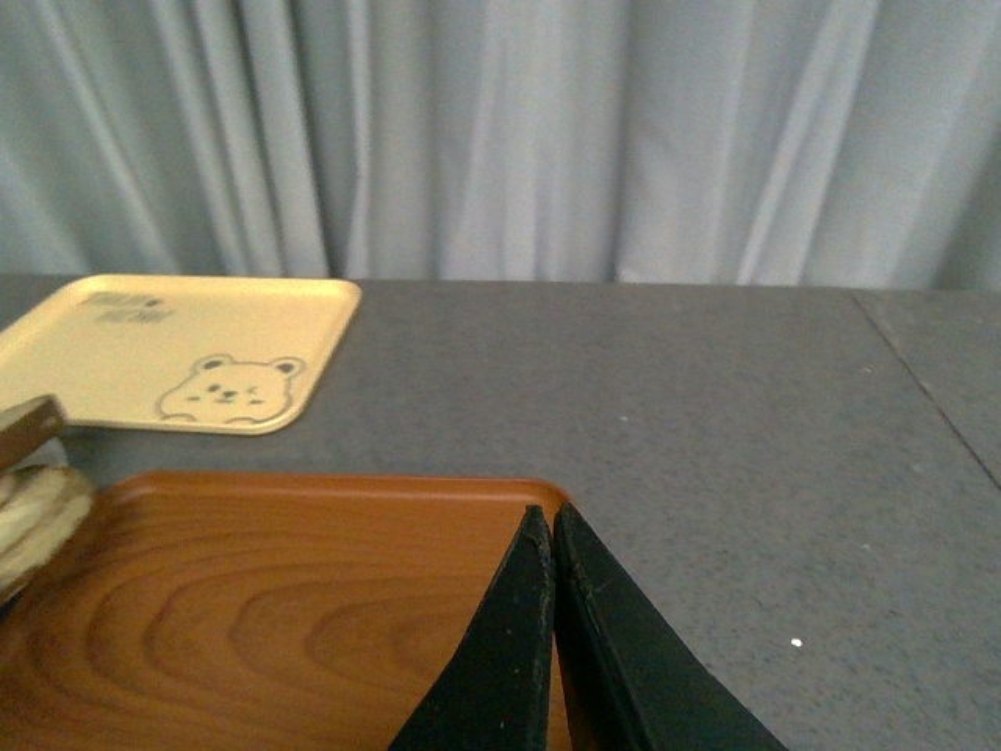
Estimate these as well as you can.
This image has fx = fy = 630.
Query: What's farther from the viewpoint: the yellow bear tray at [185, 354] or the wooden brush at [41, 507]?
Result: yellow bear tray
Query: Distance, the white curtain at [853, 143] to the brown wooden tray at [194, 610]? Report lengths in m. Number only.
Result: 0.612
